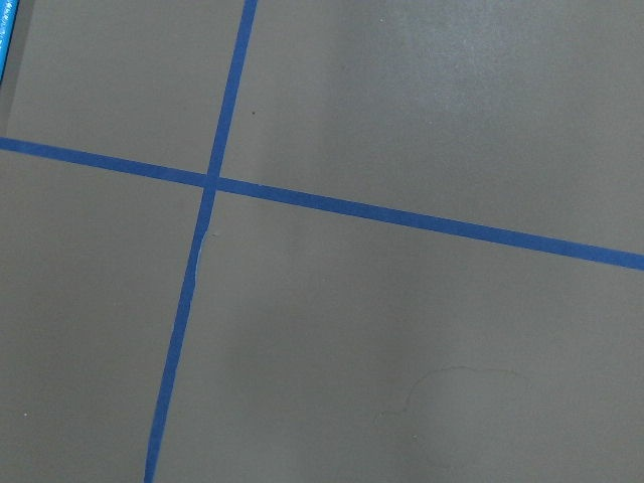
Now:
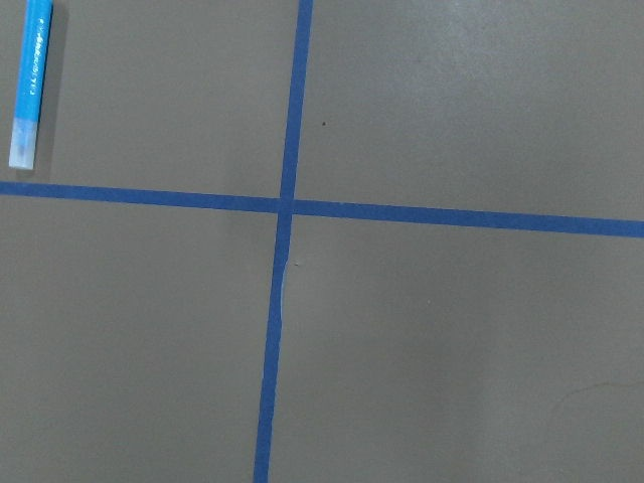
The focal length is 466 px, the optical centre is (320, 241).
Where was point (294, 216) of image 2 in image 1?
[217, 192]
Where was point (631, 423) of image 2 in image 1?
[478, 401]
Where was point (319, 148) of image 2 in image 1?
[246, 134]
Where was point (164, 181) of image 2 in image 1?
[107, 147]
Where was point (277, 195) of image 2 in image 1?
[204, 171]
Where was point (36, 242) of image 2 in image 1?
out of view
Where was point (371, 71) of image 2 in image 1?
[300, 71]
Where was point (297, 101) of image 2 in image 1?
[232, 89]
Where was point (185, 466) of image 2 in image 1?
[97, 400]
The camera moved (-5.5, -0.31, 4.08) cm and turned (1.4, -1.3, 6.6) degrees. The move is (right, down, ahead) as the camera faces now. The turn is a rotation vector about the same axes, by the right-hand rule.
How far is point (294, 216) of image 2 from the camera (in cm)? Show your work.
Match in image 1: (217, 192)
Lens distortion: small
Without the rotation = (217, 192) rotated by (-1.4, 1.3, -6.6) degrees = (224, 215)
Parallax in x = 224 - 294 = -70 px
Pixels from centre = 224 - 320 = -96 px
Depth = (focal length × move right - pixels from centre × move ahead) / parallax = (466 × (-5.5) - (-96) × 4.08) / (-70) = (-2563 - (-391.68)) / (-70) = -2171.32 / (-70) = 31.0 cm
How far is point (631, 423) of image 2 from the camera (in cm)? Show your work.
Match in image 1: (478, 401)
Lens distortion: small
Without the rotation = (478, 401) rotated by (-1.4, 1.3, -6.6) degrees = (510, 395)
Parallax in x = 510 - 631 = -121 px
Pixels from centre = 510 - 320 = 190 px
Depth = (focal length × move right - pixels from centre × move ahead) / parallax = (466 × (-5.5) - 190 × 4.08) / (-121) = (-2563 - 775.2) / (-121) = -3338.2 / (-121) = 27.6 cm
